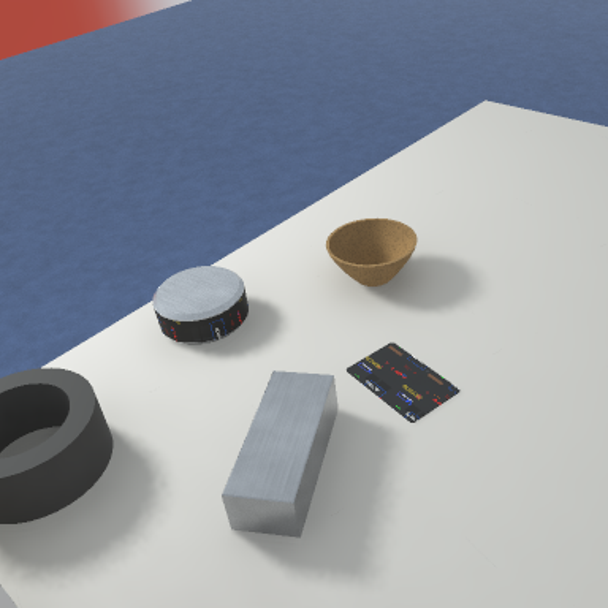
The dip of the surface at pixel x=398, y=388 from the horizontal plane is 0 degrees.
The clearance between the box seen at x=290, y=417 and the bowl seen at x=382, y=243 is 14.4 centimeters.
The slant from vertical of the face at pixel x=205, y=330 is 0 degrees.
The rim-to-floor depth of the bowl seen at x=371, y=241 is 3.9 centimeters.
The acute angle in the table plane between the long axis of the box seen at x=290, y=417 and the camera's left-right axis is 76 degrees.
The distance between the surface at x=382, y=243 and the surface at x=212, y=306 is 19.2 centimeters.
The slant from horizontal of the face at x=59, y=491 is 90 degrees.
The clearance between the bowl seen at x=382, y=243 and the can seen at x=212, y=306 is 8.5 centimeters.
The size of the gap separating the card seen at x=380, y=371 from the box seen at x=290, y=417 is 3.3 centimeters.
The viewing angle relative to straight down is 54 degrees.
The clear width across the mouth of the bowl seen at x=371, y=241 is 8.3 centimeters.
